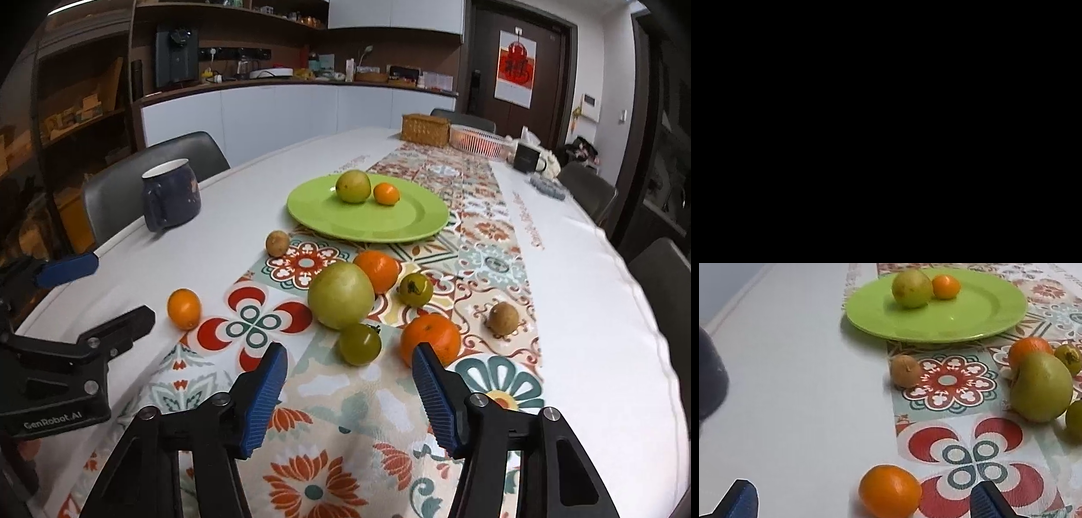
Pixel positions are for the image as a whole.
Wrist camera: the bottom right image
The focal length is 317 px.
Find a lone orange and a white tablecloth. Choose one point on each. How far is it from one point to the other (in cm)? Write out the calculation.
Lone orange: pixel (890, 492), depth ~ 16.2 cm
White tablecloth: pixel (784, 410), depth ~ 27.4 cm
Gap in the image plane ~ 9.3 cm
Depth gap = 27.4 - 16.2 = 11.2 cm
Total distance = sqrt(gap in the image plane**2 + depth gap**2) = sqrt(9.3**2 + 11.2**2) = 14.6 cm
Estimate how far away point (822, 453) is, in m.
0.227
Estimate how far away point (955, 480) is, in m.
0.190
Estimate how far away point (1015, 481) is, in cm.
17.9
